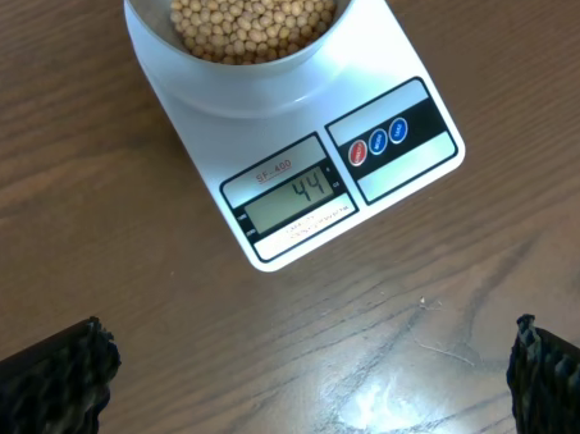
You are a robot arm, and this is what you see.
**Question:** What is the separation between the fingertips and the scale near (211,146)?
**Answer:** 0.177m.

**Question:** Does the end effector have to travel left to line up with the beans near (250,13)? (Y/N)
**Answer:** Y.

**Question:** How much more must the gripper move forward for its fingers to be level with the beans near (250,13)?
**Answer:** 0.172m.

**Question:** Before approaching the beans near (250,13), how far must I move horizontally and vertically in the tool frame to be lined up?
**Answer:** Left by 0.035m and up by 0.066m.

